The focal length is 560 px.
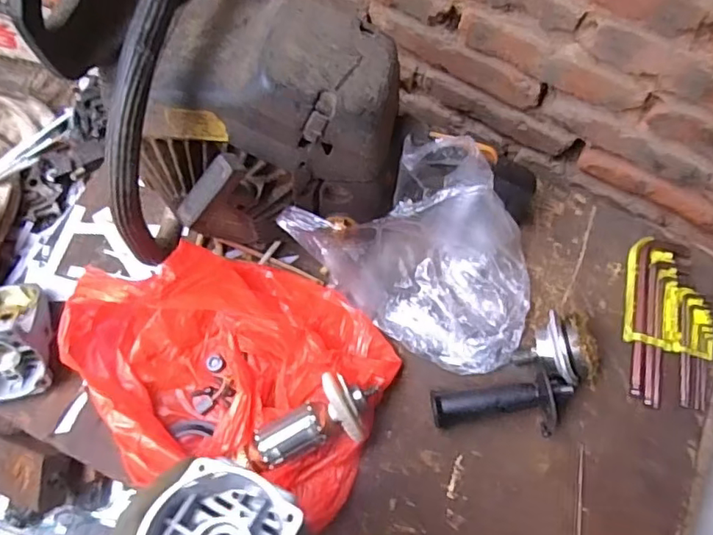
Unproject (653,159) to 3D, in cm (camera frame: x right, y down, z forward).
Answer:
(37.9, -13.8, 71.0)

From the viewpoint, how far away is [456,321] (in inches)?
21.40

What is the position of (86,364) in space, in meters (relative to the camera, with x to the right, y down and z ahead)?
(-0.244, 0.087, 0.503)

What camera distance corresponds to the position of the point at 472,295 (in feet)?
1.85

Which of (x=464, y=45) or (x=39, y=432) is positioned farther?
(x=464, y=45)

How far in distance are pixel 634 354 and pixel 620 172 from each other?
0.32 meters

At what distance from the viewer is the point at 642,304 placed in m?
0.57

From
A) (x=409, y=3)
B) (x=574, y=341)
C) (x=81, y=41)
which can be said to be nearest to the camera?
(x=81, y=41)

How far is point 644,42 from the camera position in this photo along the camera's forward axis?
582 millimetres

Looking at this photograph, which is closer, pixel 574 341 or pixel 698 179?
pixel 574 341

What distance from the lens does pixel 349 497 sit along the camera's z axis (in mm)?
507

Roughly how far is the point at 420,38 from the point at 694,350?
49.7 cm

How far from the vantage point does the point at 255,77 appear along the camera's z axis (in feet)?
1.40

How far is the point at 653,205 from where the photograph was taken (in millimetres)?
799

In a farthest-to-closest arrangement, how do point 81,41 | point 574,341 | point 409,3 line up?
point 409,3
point 574,341
point 81,41

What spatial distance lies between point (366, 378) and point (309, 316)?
8.3 centimetres

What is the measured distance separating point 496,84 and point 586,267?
11.45 inches

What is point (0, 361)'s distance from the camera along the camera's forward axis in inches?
20.58

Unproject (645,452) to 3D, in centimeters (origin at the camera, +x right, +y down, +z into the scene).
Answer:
(27.2, 17.4, 52.5)

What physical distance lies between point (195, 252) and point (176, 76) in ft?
0.52

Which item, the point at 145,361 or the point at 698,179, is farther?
the point at 698,179

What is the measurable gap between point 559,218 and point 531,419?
8.79 inches

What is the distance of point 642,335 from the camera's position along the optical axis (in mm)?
549
